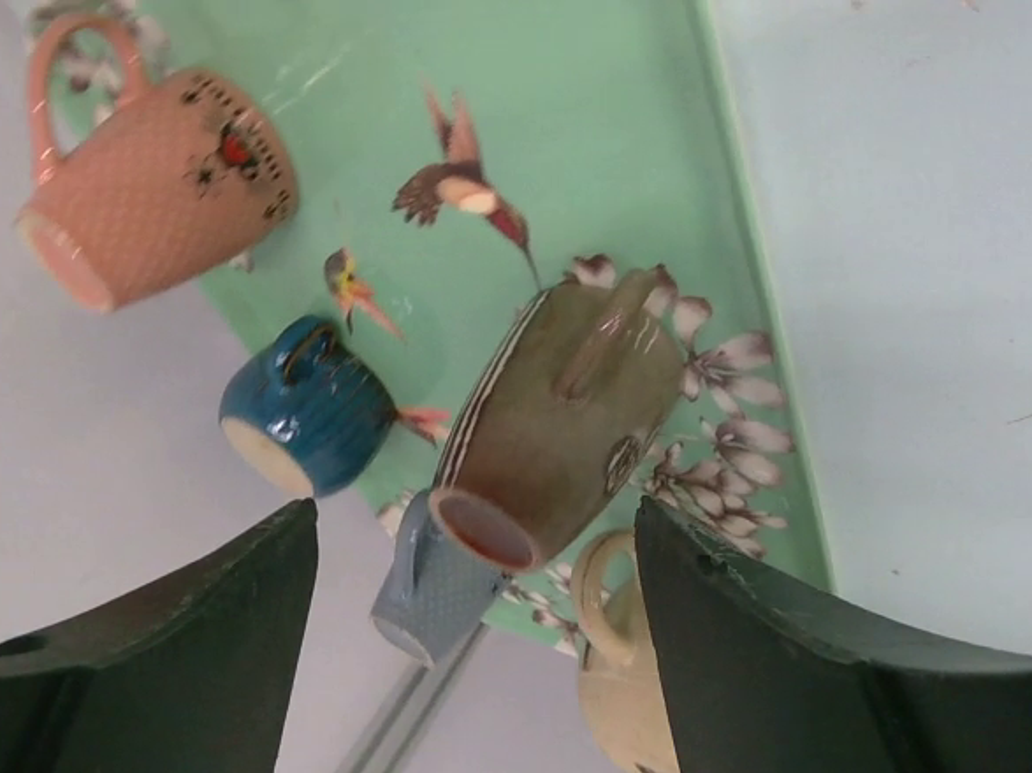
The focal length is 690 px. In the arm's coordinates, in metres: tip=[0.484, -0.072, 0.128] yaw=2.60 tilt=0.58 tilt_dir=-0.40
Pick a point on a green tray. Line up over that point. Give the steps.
Green tray: pixel (598, 106)
Spot straight below the gripper: (681, 229)
Error right in the picture ≈ -0.031 m
Error up in the picture ≈ 0.029 m
Picture right, in the arm's axes = (cos(yaw), sin(yaw)) = (cos(2.60), sin(2.60)) = (-0.857, 0.516)
Picture up, in the arm's axes = (-sin(yaw), cos(yaw)) = (-0.516, -0.857)
Move = error right × picture right + error up × picture up = -0.031 × (-0.857, 0.516) + 0.029 × (-0.516, -0.857) = (0.012, -0.041) m
Target = tip + move = (0.484, -0.072) + (0.012, -0.041) = (0.496, -0.113) m
Distance to move = √(0.012² + (-0.041)²) = 0.043 m
Lined up before moving (within 0.02 m)? 0.043 ≥ 0.02, so no
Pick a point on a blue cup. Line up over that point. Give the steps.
Blue cup: pixel (306, 413)
Spot straight below the gripper: (681, 229)
Error right in the picture ≈ -0.144 m
Error up in the picture ≈ -0.140 m
Picture right, in the arm's axes = (cos(yaw), sin(yaw)) = (cos(2.60), sin(2.60)) = (-0.857, 0.516)
Picture up, in the arm's axes = (-sin(yaw), cos(yaw)) = (-0.516, -0.857)
Move = error right × picture right + error up × picture up = -0.144 × (-0.857, 0.516) + (-0.140) × (-0.516, -0.857) = (0.196, 0.046) m
Target = tip + move = (0.484, -0.072) + (0.196, 0.046) = (0.680, -0.026) m
Distance to move = √(0.196² + 0.046²) = 0.201 m
Lined up before moving (within 0.02 m)? 0.201 ≥ 0.02, so no
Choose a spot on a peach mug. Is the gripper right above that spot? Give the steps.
Peach mug: pixel (181, 183)
Spot straight below the gripper: (681, 229)
Error right in the picture ≈ -0.169 m
Error up in the picture ≈ -0.019 m, ignoring height (the point only appears above the landing spot because of the viewpoint)
Picture right, in the arm's axes = (cos(yaw), sin(yaw)) = (cos(2.60), sin(2.60)) = (-0.857, 0.516)
Picture up, in the arm's axes = (-sin(yaw), cos(yaw)) = (-0.516, -0.857)
Move = error right × picture right + error up × picture up = -0.169 × (-0.857, 0.516) + (-0.019) × (-0.516, -0.857) = (0.155, -0.071) m
Target = tip + move = (0.484, -0.072) + (0.155, -0.071) = (0.639, -0.143) m
Distance to move = √(0.155² + (-0.071)²) = 0.170 m
Lined up (within 0.02 m)? 0.170 ≥ 0.02, so no
